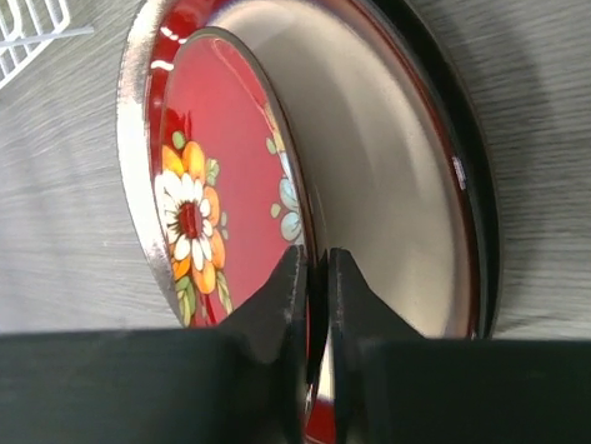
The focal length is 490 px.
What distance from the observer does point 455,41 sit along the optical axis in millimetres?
163

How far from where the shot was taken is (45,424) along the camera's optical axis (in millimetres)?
32

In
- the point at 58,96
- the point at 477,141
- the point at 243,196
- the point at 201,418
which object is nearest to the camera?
the point at 201,418

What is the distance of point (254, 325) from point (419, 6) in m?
0.134

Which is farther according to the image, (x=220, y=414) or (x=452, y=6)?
(x=452, y=6)

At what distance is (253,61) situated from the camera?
162 mm

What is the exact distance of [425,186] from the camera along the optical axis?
0.465 feet

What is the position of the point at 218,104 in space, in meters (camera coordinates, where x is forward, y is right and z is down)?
(0.200, -0.031, -0.048)

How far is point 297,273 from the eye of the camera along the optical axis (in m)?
0.118

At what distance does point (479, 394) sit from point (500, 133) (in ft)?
0.488

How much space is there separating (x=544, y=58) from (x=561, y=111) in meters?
0.018

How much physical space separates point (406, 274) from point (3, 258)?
0.634 meters

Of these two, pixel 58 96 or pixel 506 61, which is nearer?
pixel 506 61

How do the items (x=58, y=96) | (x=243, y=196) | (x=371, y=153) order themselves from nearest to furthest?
(x=371, y=153)
(x=243, y=196)
(x=58, y=96)

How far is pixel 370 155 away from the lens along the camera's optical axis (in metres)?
0.150

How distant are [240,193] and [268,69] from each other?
2.24 inches

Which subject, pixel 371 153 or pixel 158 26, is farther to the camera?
pixel 158 26

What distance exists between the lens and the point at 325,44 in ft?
0.506

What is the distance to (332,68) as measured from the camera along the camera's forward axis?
0.502 ft

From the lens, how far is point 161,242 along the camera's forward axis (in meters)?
0.275

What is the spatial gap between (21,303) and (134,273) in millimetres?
342

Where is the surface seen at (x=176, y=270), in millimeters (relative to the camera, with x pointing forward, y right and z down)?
(264, -62, 25)

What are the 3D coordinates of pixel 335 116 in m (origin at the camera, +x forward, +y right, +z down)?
(0.154, 0.013, -0.033)
